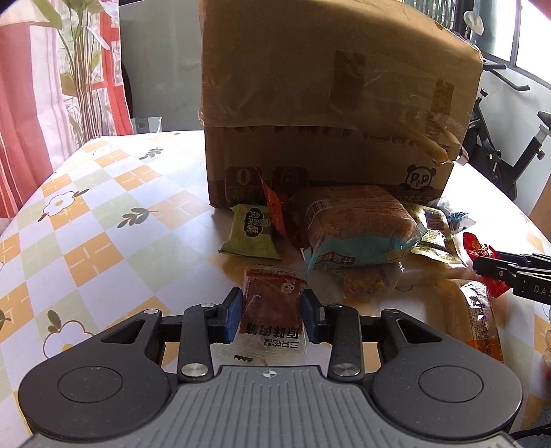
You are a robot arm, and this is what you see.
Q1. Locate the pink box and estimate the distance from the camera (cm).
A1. I don't see any pink box in this image.

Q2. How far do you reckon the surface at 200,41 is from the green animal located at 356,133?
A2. I can't see the green animal here.

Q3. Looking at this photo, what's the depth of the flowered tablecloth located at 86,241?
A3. about 22.0 centimeters

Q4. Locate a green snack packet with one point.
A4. 250,232

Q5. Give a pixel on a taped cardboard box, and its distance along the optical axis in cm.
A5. 331,103, 19.5 centimeters

